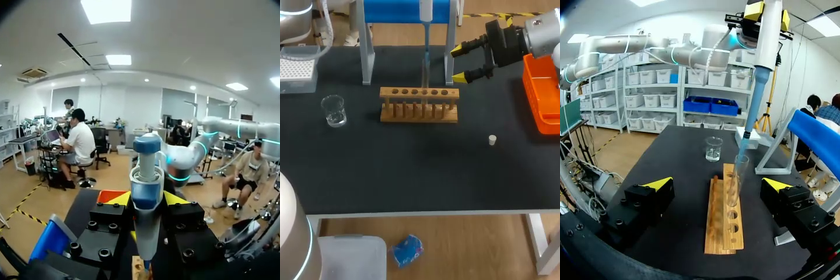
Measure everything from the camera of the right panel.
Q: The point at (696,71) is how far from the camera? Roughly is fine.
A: 165 cm
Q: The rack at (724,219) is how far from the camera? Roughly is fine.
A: 20 cm
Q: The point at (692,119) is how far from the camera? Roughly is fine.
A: 227 cm
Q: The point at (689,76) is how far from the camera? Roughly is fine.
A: 170 cm
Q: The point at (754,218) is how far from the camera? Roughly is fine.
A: 26 cm
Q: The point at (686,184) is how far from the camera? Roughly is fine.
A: 38 cm
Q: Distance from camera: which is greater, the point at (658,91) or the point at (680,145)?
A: the point at (658,91)
